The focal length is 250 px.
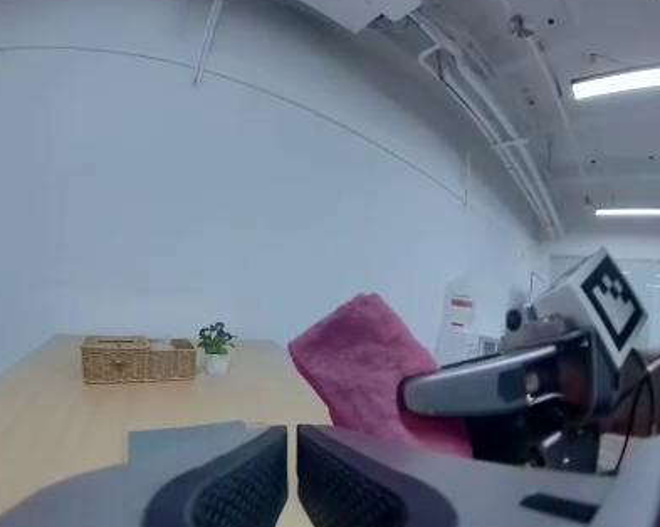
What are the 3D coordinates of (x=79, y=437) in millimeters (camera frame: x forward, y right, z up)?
(235, -416, -289)

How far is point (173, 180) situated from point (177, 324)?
0.70 meters

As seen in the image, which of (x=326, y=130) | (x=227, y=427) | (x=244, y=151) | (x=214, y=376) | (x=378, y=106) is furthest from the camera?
(x=378, y=106)

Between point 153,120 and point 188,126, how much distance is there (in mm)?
181

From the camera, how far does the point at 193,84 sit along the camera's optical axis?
1.11 metres

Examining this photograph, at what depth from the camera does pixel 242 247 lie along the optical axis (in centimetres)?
124.2

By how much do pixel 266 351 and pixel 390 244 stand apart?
1.23 meters

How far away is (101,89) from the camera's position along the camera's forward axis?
829mm

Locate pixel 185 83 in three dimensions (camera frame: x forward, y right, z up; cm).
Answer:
(107.8, -71.5, 99.4)

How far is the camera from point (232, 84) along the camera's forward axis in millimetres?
1231

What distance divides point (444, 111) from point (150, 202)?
2895mm

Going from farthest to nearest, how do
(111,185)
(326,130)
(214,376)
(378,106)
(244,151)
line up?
1. (378,106)
2. (326,130)
3. (244,151)
4. (111,185)
5. (214,376)

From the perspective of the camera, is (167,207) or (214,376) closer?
(214,376)

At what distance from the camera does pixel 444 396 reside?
132mm

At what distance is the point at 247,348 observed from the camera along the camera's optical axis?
1.05 m

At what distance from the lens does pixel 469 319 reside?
2069mm

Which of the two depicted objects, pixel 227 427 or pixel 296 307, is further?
pixel 296 307

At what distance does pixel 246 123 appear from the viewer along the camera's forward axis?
1.27 m

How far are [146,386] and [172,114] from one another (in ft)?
4.14

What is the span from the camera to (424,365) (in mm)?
153

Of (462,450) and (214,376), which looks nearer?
(462,450)

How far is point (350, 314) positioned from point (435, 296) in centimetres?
226.4

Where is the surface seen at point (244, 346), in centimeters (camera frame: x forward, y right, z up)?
(105.6, -38.5, -37.7)
